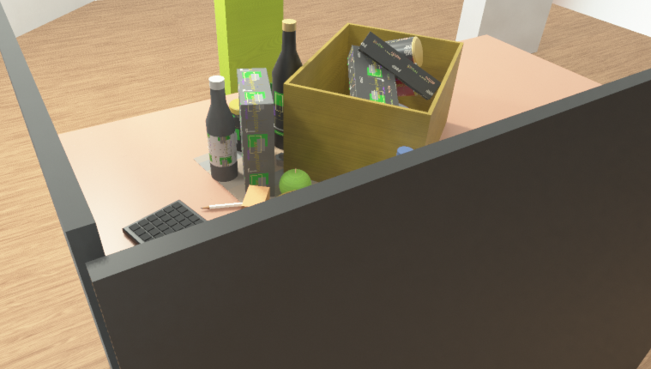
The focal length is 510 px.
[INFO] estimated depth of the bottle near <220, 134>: 1.051 m
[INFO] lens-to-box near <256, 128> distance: 0.983 m
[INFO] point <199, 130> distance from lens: 1.296 m
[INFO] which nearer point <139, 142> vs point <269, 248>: Point <269, 248>
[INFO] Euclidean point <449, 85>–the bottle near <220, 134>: 0.521 m
